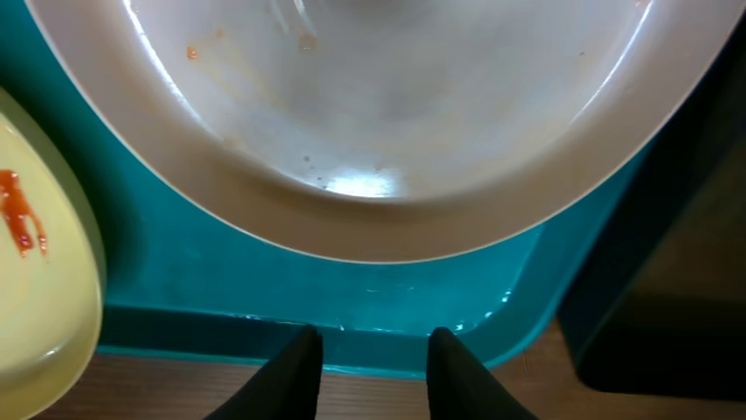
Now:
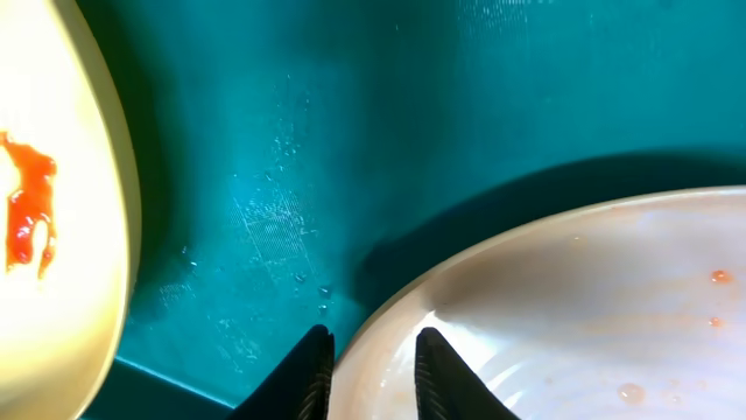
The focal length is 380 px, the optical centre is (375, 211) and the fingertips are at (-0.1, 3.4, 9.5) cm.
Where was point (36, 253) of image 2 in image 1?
[34, 239]
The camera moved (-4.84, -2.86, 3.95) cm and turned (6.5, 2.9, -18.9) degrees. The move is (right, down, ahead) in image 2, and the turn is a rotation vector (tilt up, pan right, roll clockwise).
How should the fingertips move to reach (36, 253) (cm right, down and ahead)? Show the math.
Same point in image 1: (34, 239)
Lens distortion: small
Corrected for the turn = (34, 239) rotated by (-6.5, -2.9, 18.9) degrees = (1, 163)
Shift in y = 163 − 253 = -90 px
Pixels from centre = 163 − 211 = -48 px
Depth = (focal length × move down − pixels from centre × move ahead) / shift = (380 × (-2.86) − (-48) × 3.95) / (-90) = (-1086.8 − (-189.6)) / (-90) = -897.2 / (-90) = 10.0 cm
Right of the camera ≈ -9.1 cm
Down from the camera ≈ 1.1 cm
Offset = (right, down, depth) − fingertips = (-9.1, 1.1, 10.0) − (-0.1, 3.4, 9.5) = (-9.0, -2.3, 0.5) cm
Between the fingers? no
